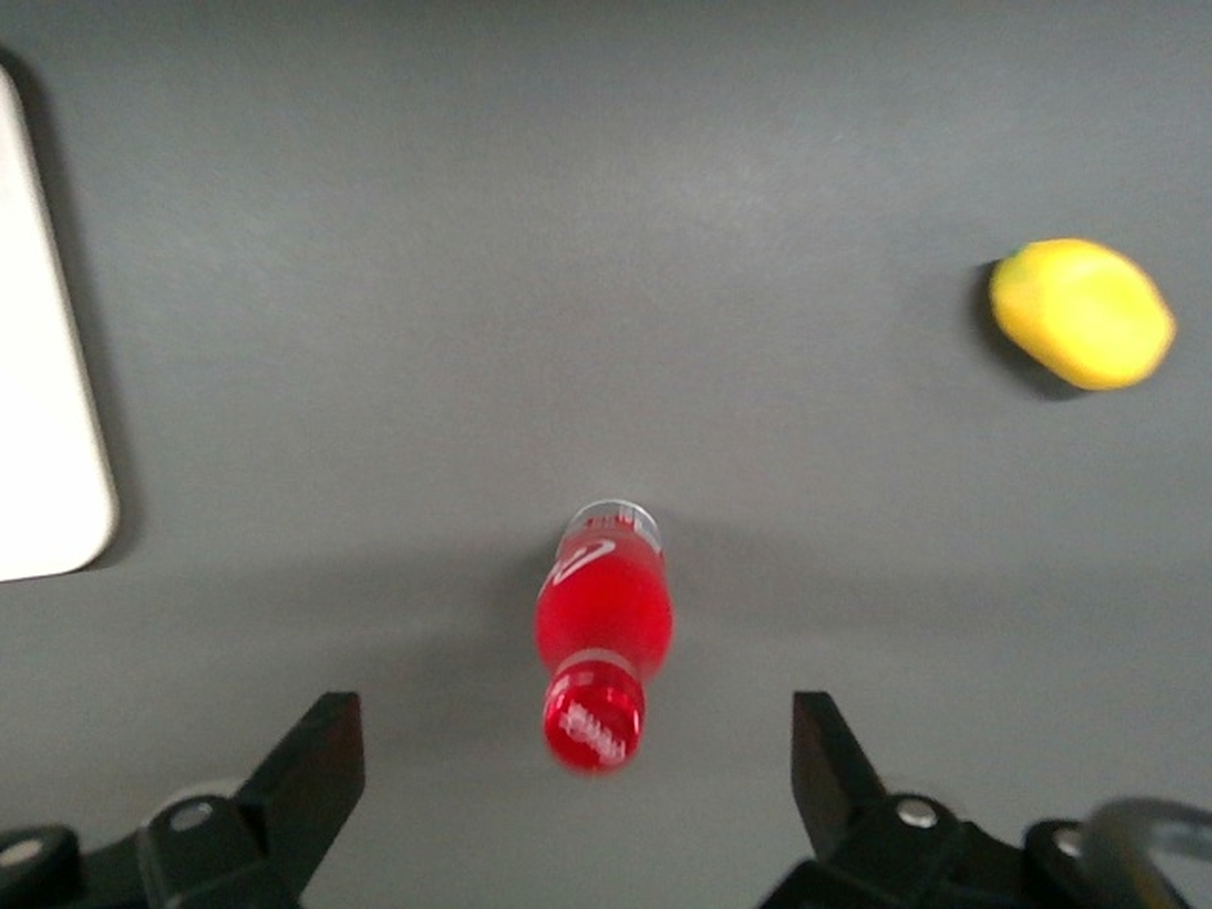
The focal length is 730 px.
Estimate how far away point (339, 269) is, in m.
0.353
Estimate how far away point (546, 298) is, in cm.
35.3
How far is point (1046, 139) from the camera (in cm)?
34.3
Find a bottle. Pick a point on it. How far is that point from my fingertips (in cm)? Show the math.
Where the fingertips would meet: at (568, 706), depth ≈ 15.5 cm
Bottle: at (603, 616), depth ≈ 22.9 cm
Forward = object depth - fingertip depth = 22.9 - 15.5 = 7.4 cm
Right of the fingertips ≈ 0.6 cm
Down from the fingertips ≈ -0.3 cm
Straight-line distance = sqrt(forward^2 + right^2 + down^2) = sqrt(7.4^2 + 0.6^2 + (-0.3)^2) = 7.4 cm
